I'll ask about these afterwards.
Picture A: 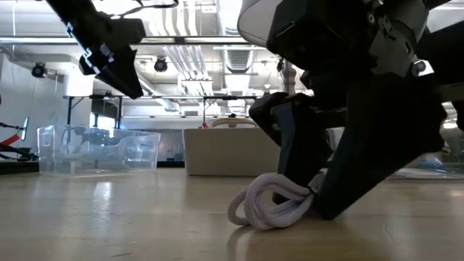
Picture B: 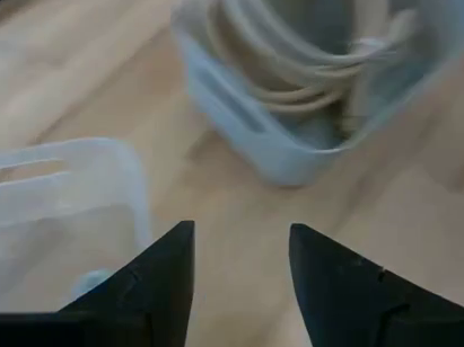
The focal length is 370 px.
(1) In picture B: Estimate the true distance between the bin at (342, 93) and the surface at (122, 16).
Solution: 21.2 cm
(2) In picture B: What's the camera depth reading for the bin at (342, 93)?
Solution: 27.0 cm
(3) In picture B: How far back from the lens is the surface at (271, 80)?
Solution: 25.5 cm
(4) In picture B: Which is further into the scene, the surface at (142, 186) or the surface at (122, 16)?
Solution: the surface at (122, 16)
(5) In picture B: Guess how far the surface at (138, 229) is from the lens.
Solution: 26.2 cm
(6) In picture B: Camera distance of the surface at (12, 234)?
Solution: 24.9 cm
